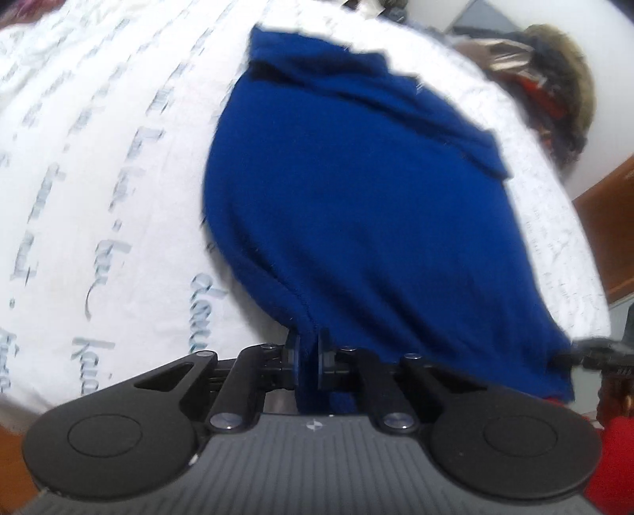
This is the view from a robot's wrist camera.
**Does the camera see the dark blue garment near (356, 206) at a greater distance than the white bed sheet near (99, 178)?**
yes

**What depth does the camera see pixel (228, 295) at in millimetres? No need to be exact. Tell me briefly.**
Pixel (228, 295) appears at a camera distance of 165 mm.

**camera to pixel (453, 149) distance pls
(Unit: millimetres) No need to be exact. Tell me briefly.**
The camera sees pixel (453, 149) at a depth of 351 mm.

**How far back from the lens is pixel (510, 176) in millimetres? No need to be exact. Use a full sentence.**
In this image, the depth of pixel (510, 176) is roughly 417 mm.

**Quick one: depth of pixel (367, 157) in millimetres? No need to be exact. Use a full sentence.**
Seen from the camera, pixel (367, 157) lies at a depth of 264 mm.

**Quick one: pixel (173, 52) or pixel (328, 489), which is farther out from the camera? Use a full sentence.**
Between pixel (328, 489) and pixel (173, 52), the object deeper in the scene is pixel (173, 52).

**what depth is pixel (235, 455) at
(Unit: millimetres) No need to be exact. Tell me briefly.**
The range from the camera to pixel (235, 455) is 50 mm.

